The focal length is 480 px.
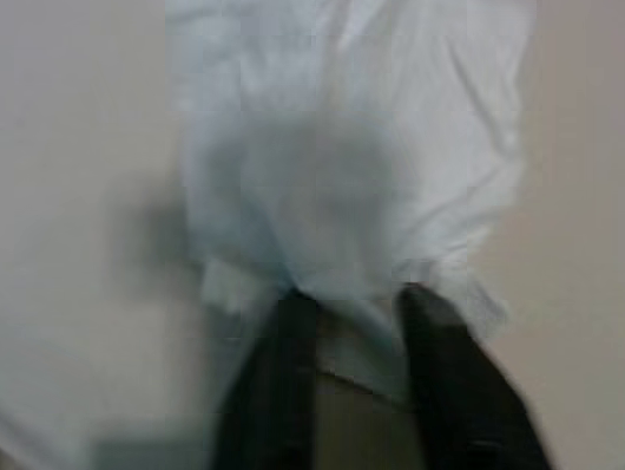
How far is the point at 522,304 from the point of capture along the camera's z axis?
0.110 metres

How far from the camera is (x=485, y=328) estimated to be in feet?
0.325

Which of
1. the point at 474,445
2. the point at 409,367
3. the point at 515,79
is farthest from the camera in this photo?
the point at 515,79

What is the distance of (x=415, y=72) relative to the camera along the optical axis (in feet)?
0.348

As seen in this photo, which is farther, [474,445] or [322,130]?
[322,130]

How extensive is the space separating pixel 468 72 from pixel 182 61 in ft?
0.209

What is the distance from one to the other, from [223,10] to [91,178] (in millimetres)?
47

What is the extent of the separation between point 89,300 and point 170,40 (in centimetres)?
6.0

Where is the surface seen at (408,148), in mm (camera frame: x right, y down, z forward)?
(21, -19, 104)

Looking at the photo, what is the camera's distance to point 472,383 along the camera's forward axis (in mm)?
72

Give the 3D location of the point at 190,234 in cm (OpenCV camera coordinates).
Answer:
(-2.5, 0.0, 9.8)

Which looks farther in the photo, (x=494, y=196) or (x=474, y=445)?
(x=494, y=196)

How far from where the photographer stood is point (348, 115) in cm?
10.3

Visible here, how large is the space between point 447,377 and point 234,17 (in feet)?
0.279

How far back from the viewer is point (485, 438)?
0.065 metres

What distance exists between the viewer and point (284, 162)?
0.099 meters

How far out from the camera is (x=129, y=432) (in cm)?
10.0

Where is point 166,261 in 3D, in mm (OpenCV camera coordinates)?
(-31, 6, 101)

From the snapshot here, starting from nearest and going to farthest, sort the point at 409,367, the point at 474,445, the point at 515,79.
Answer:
the point at 474,445, the point at 409,367, the point at 515,79

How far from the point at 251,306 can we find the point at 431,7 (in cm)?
7.8

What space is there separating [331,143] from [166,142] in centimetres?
3.6

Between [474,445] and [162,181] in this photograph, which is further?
[162,181]

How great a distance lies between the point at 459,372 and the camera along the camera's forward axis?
74mm
